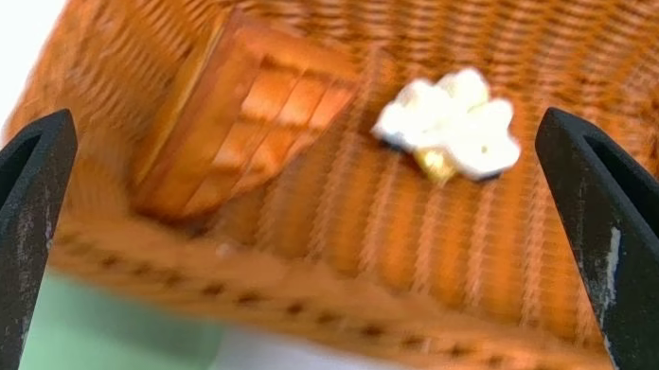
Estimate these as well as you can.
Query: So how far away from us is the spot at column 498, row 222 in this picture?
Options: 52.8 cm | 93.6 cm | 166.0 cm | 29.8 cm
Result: 29.8 cm
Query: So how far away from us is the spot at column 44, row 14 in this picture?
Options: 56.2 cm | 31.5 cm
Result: 31.5 cm
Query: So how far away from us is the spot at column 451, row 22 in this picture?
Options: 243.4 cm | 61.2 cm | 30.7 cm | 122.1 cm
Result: 30.7 cm
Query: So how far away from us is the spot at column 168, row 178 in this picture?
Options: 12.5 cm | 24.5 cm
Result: 24.5 cm
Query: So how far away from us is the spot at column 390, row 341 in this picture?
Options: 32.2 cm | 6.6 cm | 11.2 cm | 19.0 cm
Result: 19.0 cm
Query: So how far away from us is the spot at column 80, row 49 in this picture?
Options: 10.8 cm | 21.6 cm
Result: 21.6 cm
